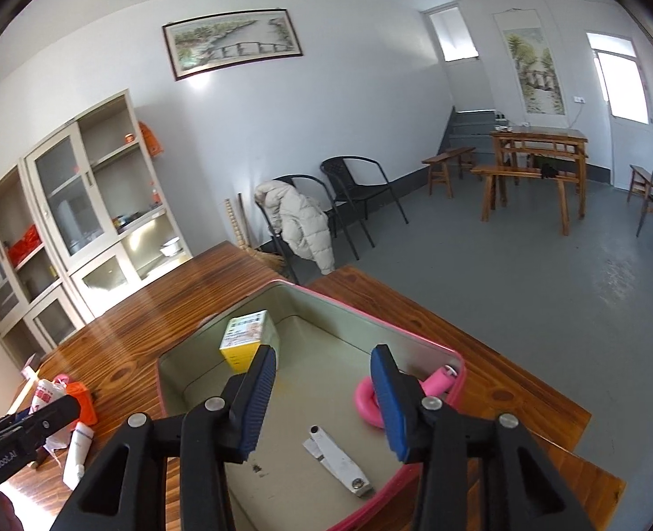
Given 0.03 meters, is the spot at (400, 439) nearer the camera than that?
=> nope
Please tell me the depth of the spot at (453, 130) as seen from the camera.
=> around 3.4 meters
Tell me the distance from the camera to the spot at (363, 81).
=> around 2.4 meters
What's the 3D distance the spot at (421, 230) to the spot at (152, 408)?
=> around 2.2 meters
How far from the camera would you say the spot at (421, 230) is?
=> around 2.2 meters
